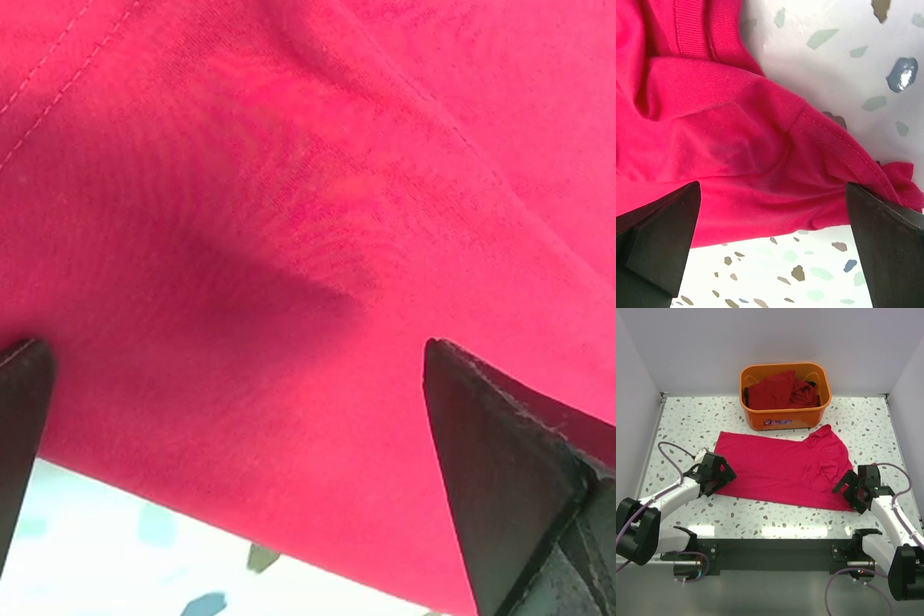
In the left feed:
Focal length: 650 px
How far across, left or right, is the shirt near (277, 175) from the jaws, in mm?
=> 10 mm to the right.
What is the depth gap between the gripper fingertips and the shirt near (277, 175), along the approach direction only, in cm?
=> About 3.0 cm.
